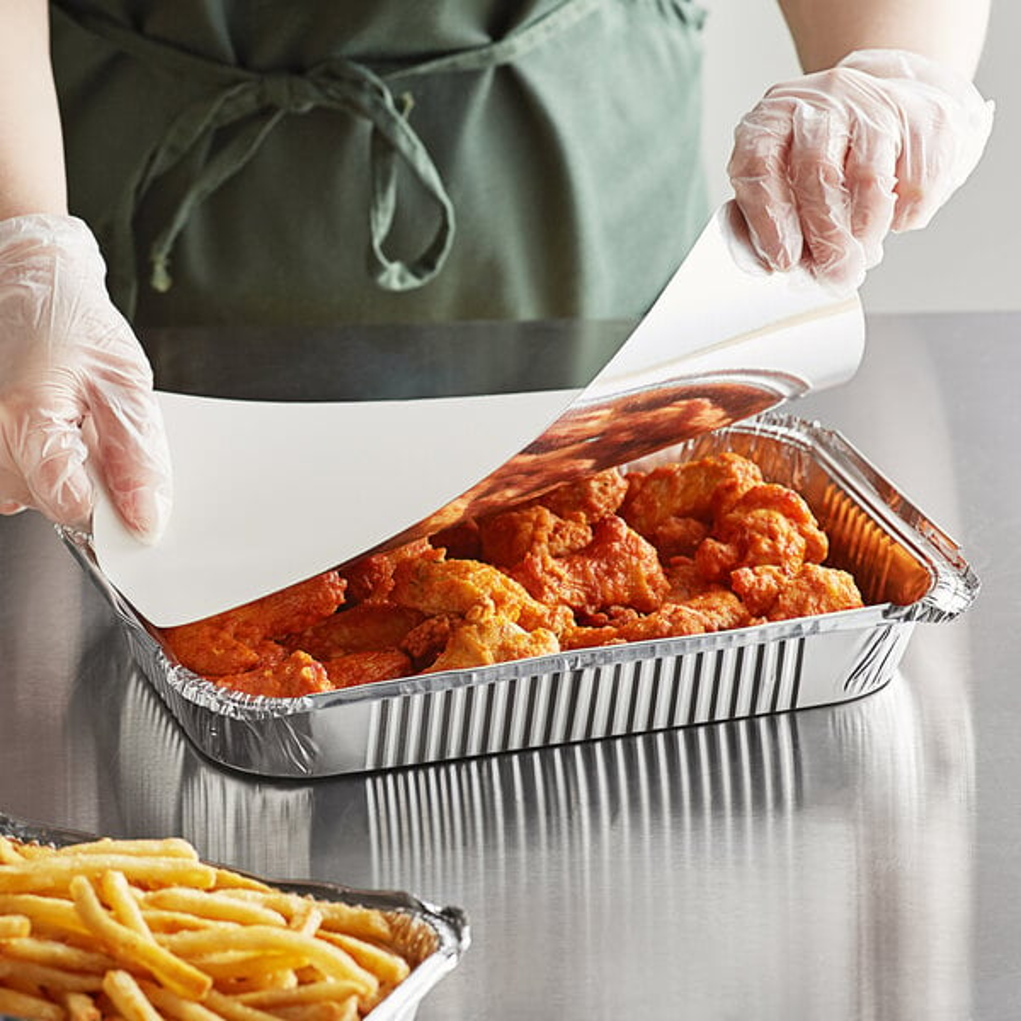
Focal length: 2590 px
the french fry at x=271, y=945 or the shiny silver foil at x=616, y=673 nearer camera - the french fry
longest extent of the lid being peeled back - 32.9 centimetres
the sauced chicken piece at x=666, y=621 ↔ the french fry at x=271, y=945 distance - 27.0 centimetres
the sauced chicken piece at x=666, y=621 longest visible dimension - 7.4 centimetres
